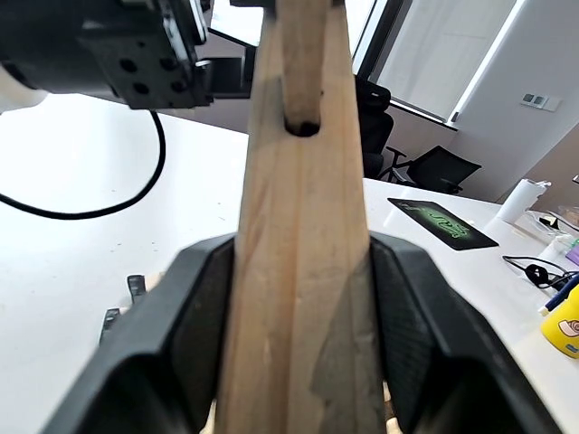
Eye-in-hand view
Looking at pixel [108, 67] and pixel [322, 373], the one further back is pixel [108, 67].
The camera sees pixel [164, 20] at a depth of 9.9 cm.
Of pixel [180, 83] and pixel [261, 186], the one nearer the lens is pixel [261, 186].
The range from the camera to pixel [225, 314] is 7.5 cm.
In this image, the depth of pixel [359, 217] is roughly 8.6 cm.
